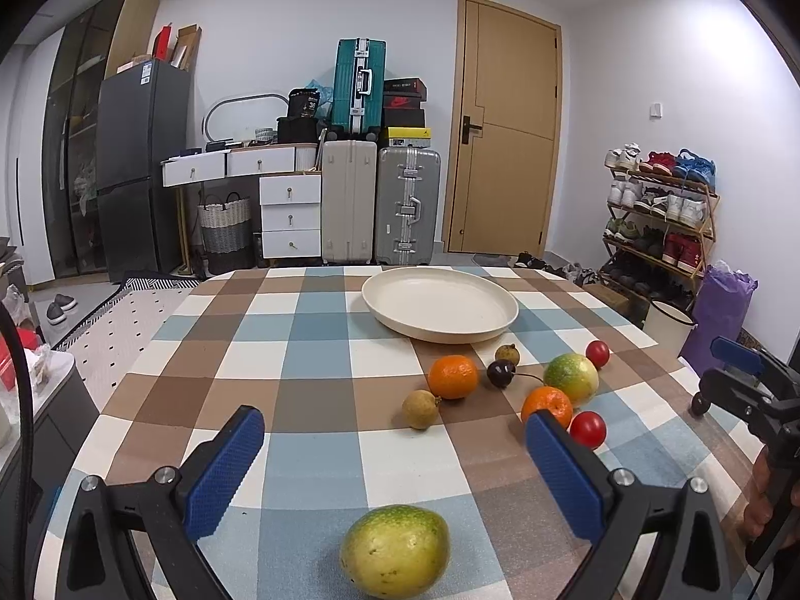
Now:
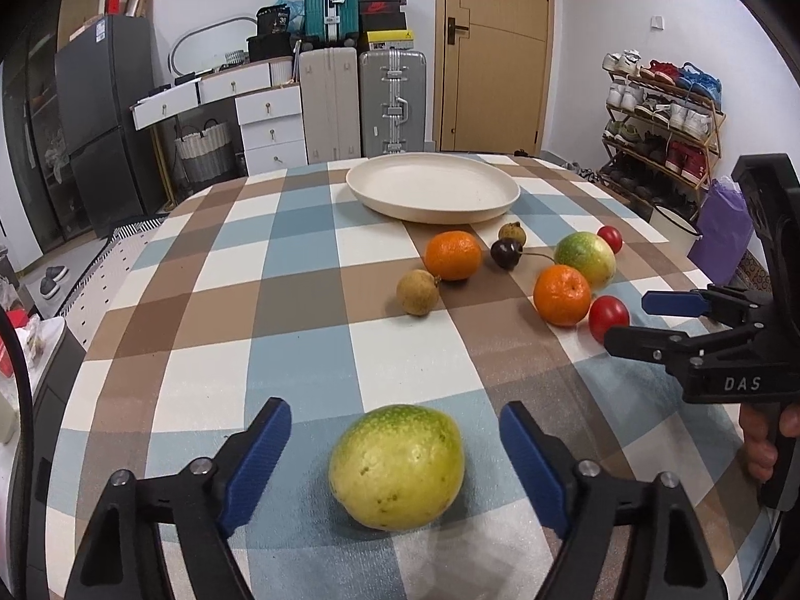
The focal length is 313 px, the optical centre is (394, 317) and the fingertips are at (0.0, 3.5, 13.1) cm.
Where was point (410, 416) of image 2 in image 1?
[410, 514]
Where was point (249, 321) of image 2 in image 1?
[269, 416]
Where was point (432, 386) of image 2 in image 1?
[428, 490]
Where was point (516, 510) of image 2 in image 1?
[494, 590]
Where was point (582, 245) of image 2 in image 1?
[568, 366]
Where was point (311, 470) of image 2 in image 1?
[320, 549]
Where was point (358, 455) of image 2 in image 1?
[369, 540]
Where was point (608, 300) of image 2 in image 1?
[588, 415]
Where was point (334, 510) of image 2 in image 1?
[338, 582]
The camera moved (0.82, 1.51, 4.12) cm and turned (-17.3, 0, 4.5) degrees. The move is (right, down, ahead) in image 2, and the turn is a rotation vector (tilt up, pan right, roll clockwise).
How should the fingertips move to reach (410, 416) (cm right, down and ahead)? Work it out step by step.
Match in image 1: (410, 514)
Lens distortion: too large to triangulate
Depth ≈ 12.3 cm
Right of the camera = (x − centre x) × depth ÷ focal length = (410 − 394) × 12.3 ÷ 313 = 0.6 cm
Down from the camera = (y − centre y) × depth ÷ focal length = (416 − 317) × 12.3 ÷ 313 = 3.9 cm
Offset = (right, down, depth) − fingertips = (0.6, 3.9, 12.3) − (0.0, 3.5, 13.1) = (0.6, 0.4, -0.8) cm
If I closed now, would that point be between the fingertips? yes
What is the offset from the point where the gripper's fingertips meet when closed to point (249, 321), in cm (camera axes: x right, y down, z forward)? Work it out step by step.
Match in image 1: (269, 416)
Lens distortion: small
With the camera's turn undone = (269, 416) rotated by (17.3, 0, -4.5) degrees = (279, 327)
Parallax in x = 279 − 249 = 30 px
Pixels from centre = 279 − 394 = -115 px
Depth = (focal length × move right − pixels from centre × move ahead) ÷ parallax = (313 × 0.82 − (-115) × 4.12) ÷ 30 = (256.66 − (-473.8)) ÷ 30 = 730.46 ÷ 30 = 24.3 cm
Right of the camera ≈ -12.2 cm
Down from the camera ≈ 0.3 cm
Offset = (right, down, depth) − fingertips = (-12.2, 0.3, 24.3) − (0.0, 3.5, 13.1) = (-12.2, -3.2, 11.2) cm
If I closed now, would that point be between the fingertips? no
